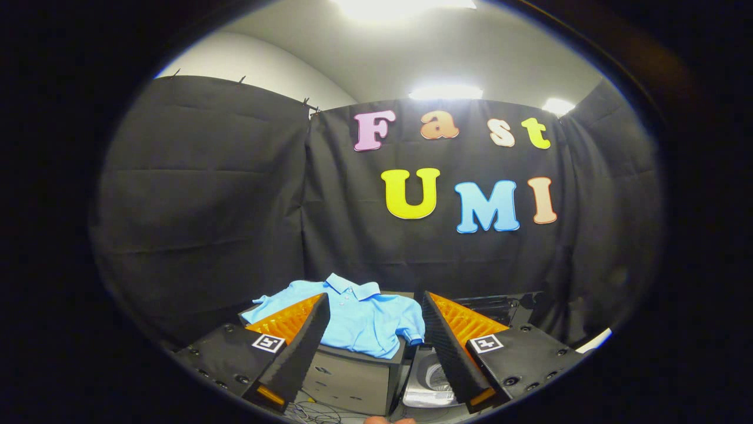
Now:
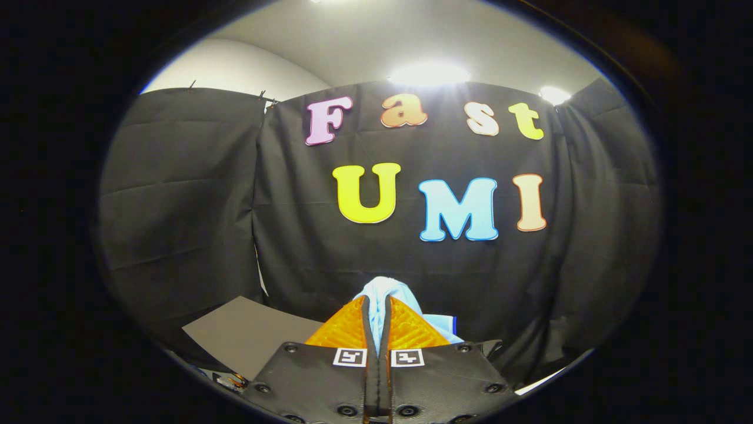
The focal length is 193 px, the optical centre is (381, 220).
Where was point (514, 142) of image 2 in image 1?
[527, 151]
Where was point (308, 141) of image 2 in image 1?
[357, 147]
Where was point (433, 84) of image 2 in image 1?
[461, 103]
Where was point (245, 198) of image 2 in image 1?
[295, 194]
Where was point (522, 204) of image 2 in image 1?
[536, 202]
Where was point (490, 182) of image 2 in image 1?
[510, 184]
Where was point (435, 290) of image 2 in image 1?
[470, 275]
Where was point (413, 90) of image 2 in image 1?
[446, 107]
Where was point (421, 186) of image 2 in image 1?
[457, 187]
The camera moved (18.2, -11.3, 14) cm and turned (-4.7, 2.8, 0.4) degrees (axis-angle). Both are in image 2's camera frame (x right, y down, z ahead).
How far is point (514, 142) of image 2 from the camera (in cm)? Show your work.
Match in image 1: (527, 151)
Lens distortion: too large to triangulate
Estimated depth ≈ 69.6 cm
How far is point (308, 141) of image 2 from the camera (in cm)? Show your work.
Match in image 1: (357, 147)
Lens distortion: too large to triangulate
Estimated depth ≈ 88.7 cm
